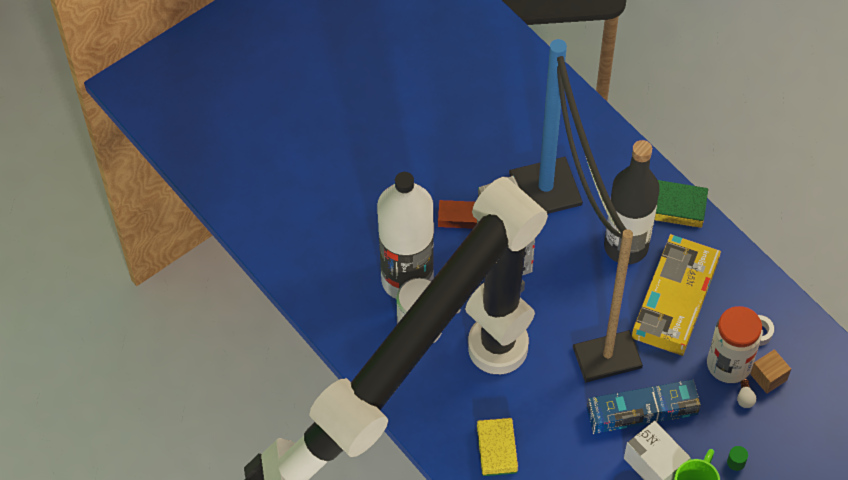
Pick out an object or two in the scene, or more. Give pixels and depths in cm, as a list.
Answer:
- bulb (746,395): 305.7 cm

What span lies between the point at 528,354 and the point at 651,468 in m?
0.299

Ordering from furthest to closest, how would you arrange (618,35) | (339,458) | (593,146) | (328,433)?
(618,35) > (339,458) > (593,146) > (328,433)

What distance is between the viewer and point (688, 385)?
3.056 metres

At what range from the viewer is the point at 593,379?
10.165 ft

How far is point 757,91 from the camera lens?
14.087 feet

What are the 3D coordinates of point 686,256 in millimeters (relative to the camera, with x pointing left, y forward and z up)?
(-437, 3177, -27)

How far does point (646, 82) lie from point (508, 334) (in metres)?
1.453

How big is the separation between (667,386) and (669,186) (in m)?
0.385

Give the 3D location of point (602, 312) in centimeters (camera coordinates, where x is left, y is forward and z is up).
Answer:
(-29.7, 316.8, -12.0)

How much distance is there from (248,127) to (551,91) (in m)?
0.618

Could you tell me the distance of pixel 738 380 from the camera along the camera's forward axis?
3089mm

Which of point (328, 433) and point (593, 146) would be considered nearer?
point (328, 433)

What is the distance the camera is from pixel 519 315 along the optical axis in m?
2.978

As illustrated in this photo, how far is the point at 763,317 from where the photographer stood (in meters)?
3.140

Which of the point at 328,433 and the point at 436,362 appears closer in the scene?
the point at 328,433

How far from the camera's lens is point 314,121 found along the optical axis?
11.039 ft

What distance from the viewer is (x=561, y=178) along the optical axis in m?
3.283
